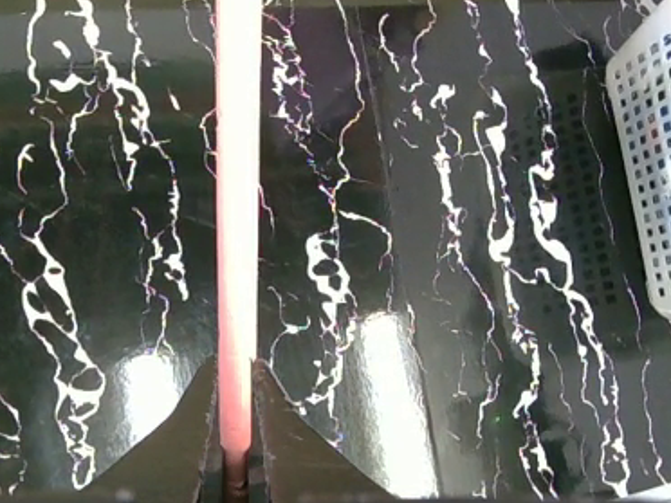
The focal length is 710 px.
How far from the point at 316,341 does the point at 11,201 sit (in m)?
0.190

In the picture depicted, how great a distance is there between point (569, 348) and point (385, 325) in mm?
140

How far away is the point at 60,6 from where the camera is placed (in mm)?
390

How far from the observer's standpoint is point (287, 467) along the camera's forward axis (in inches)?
3.34

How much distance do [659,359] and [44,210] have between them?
1.408ft

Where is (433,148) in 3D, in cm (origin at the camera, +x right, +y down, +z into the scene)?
(6.3, -6.7, 47.7)

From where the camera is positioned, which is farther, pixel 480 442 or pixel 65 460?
pixel 480 442

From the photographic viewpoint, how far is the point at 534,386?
0.477 meters

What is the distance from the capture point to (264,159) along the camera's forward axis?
1.398 feet

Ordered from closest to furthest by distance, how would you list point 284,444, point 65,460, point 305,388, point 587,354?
point 284,444
point 65,460
point 305,388
point 587,354

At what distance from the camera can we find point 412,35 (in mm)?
486

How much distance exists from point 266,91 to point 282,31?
1.67 inches

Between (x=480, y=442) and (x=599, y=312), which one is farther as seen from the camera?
(x=599, y=312)

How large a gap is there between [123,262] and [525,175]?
0.282 m

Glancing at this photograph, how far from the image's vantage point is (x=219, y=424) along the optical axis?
0.331ft

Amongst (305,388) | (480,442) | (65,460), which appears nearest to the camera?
(65,460)

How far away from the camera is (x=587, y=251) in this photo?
515mm

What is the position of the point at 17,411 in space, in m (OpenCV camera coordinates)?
(-0.165, 0.083, 0.344)

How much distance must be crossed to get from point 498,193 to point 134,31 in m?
0.259

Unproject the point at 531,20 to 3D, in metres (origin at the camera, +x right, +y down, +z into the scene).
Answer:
(0.138, -0.165, 0.530)

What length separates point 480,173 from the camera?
1.603 feet

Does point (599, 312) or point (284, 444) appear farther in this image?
point (599, 312)

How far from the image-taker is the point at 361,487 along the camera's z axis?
0.266ft
